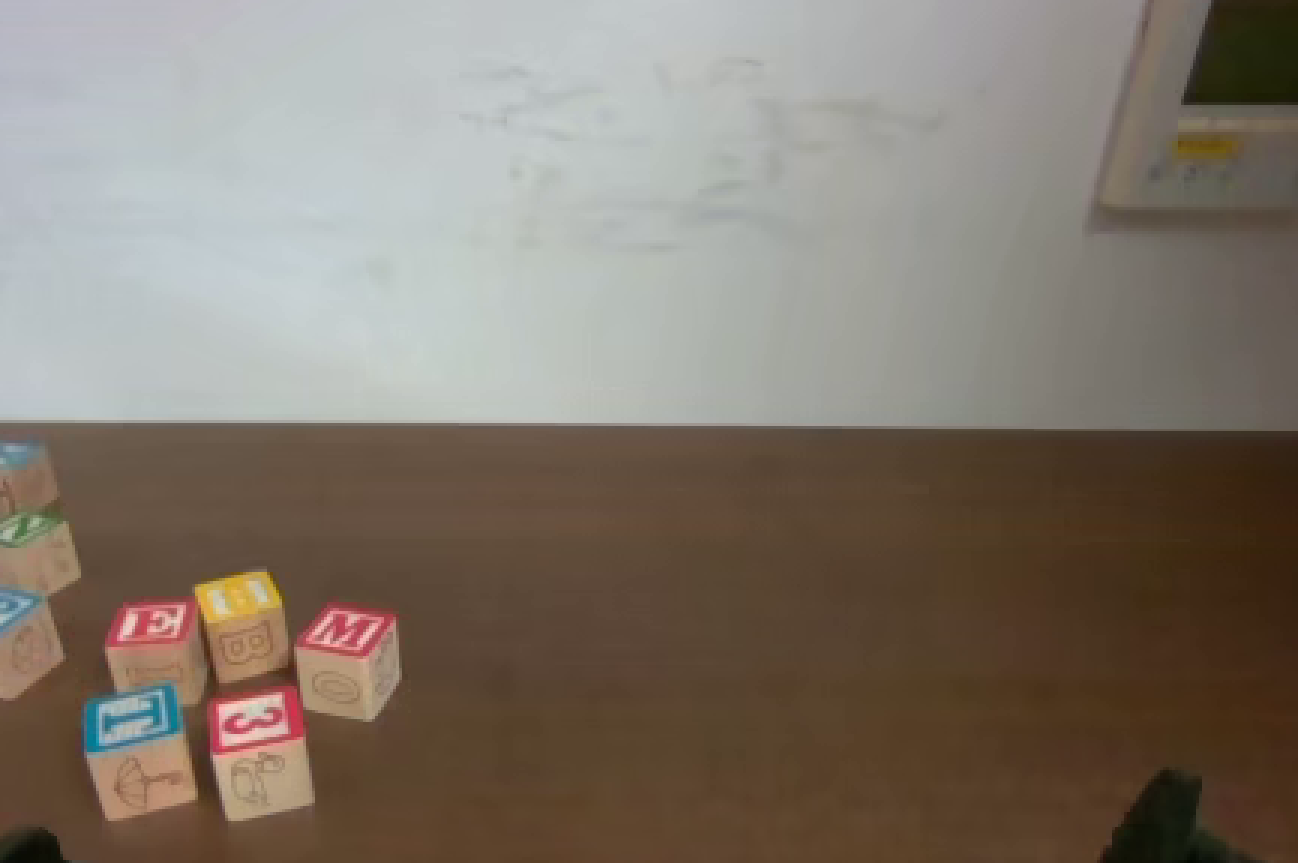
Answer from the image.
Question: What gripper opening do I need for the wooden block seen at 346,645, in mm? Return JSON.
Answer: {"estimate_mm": 37}

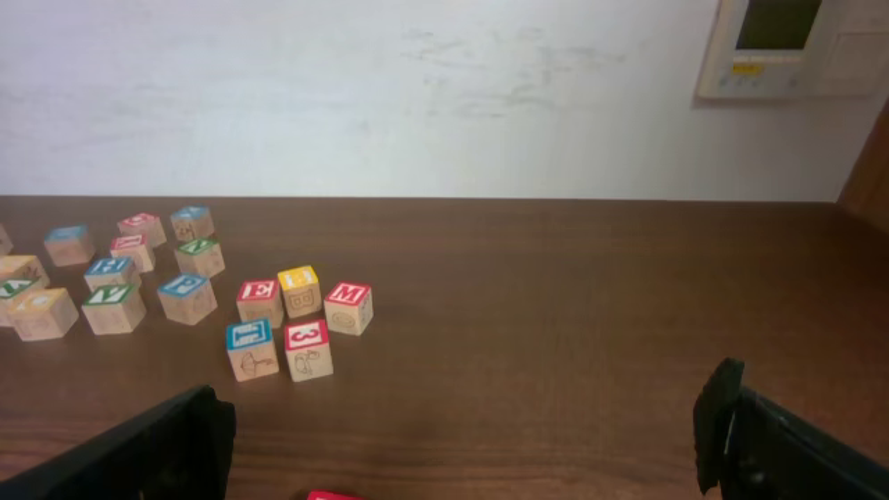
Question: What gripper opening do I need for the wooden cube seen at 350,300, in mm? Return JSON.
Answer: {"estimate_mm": 37}

